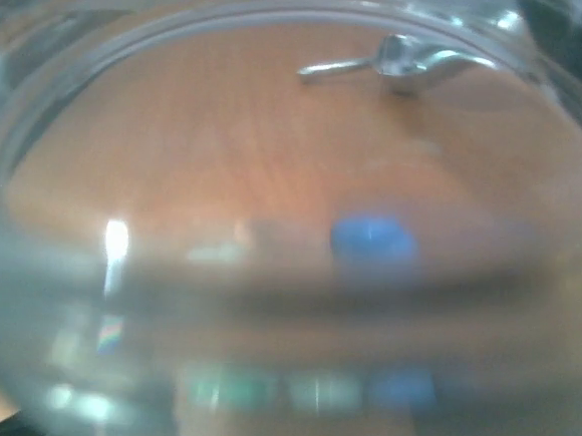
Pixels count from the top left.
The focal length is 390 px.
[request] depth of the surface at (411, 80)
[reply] Roughly 12.1 in from the viewpoint.
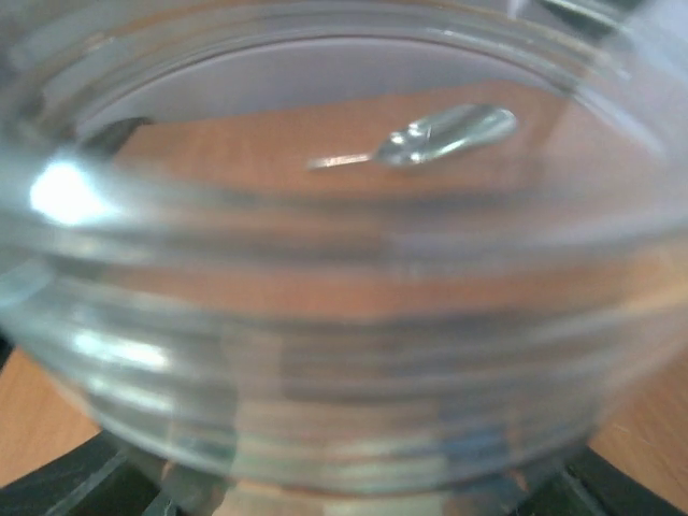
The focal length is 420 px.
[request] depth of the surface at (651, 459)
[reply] Roughly 7.1 in from the viewpoint.
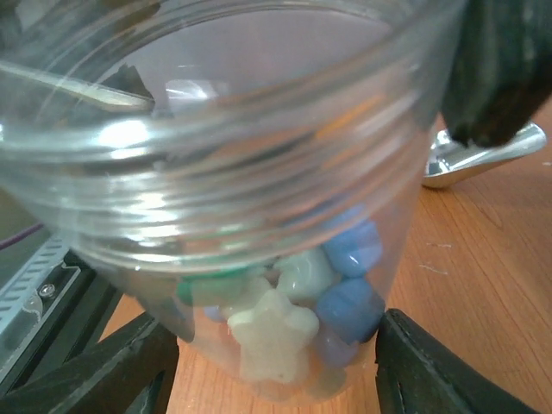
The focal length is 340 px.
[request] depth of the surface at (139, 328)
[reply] Roughly 3.0 in from the viewpoint.
